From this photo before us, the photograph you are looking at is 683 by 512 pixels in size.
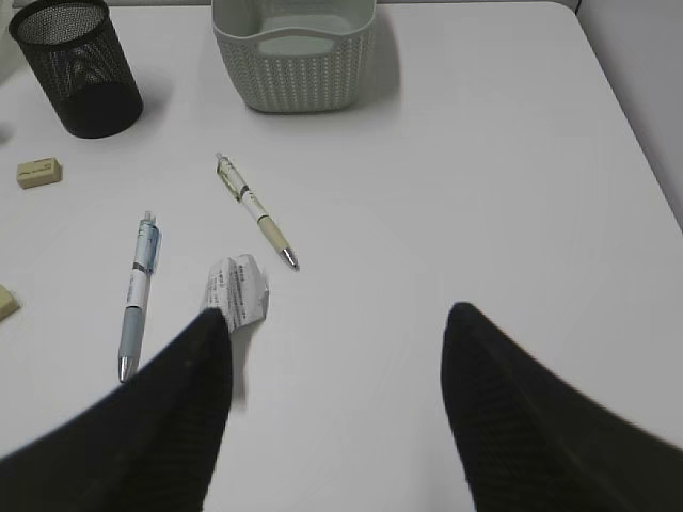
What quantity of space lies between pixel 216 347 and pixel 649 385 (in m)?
0.337

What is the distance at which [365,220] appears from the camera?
0.432 meters

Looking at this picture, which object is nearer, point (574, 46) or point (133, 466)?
point (133, 466)

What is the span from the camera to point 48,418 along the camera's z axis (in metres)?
0.339

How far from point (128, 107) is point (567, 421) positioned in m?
0.507

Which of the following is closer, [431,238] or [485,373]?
[485,373]

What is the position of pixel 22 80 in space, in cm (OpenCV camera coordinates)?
(-33.7, -16.4, 55.5)

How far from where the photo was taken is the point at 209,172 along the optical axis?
46.8 centimetres

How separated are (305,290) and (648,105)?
1.214 feet

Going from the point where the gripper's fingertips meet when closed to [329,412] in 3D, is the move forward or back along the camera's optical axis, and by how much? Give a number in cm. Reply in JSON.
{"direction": "forward", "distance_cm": 21.5}

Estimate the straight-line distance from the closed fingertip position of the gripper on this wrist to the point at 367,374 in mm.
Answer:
240

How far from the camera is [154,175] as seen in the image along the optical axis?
46.8 cm

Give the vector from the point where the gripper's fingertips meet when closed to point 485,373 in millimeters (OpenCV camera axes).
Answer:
(26, -1, -29)

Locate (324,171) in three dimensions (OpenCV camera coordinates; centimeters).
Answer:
(-1.6, -5.8, 46.6)

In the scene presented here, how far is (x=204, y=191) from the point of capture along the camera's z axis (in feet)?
1.493

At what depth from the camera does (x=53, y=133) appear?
0.504m

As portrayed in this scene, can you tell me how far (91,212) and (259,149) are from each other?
0.153 meters

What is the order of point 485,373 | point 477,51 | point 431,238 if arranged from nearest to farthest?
point 485,373, point 431,238, point 477,51

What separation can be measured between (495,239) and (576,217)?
0.238 feet

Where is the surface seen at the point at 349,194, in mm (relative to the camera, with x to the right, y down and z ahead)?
(5, -36, 449)

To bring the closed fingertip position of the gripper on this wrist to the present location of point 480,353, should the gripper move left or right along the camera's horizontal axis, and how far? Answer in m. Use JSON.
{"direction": "right", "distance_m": 0.026}

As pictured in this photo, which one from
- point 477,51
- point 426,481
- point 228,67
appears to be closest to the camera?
point 426,481

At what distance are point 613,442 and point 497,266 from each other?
1.127 ft

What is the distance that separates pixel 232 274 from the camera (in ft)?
1.166

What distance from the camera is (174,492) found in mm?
84

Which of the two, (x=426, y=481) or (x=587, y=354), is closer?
(x=426, y=481)

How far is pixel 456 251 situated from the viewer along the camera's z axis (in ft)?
1.348
